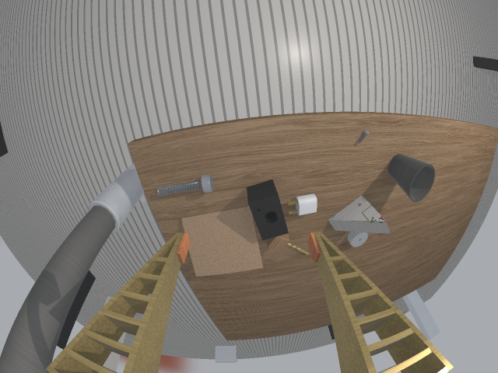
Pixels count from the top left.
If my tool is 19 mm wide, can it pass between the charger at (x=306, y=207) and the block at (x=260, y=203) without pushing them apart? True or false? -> false
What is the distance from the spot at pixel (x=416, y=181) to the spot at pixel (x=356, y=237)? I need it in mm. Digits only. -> 196
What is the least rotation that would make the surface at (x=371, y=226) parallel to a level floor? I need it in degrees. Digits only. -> 46
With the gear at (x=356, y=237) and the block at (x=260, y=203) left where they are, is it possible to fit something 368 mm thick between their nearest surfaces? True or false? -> false
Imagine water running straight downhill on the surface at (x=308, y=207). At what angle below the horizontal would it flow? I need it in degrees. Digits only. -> 1
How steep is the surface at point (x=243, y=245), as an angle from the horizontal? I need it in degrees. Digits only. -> 29
